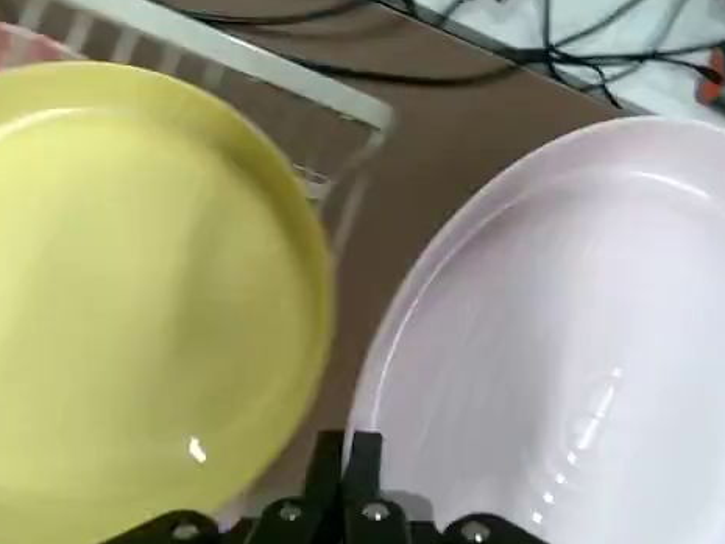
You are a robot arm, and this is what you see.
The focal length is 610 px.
i need the depth for the yellow plate at 99,306
Measure in centimeters. Answer in a sentence.
Answer:
The yellow plate at 99,306 has a depth from the camera of 24.1 centimeters.
Depth to point 699,499, please. Measure in centimeters. Answer in a sentence.
Answer:
The estimated depth of point 699,499 from the camera is 20.3 centimeters.
Which object has the greater depth, point 236,225 or point 393,189? Answer in a sentence.
Answer:
Of point 236,225 and point 393,189, the more distant from the viewpoint is point 393,189.
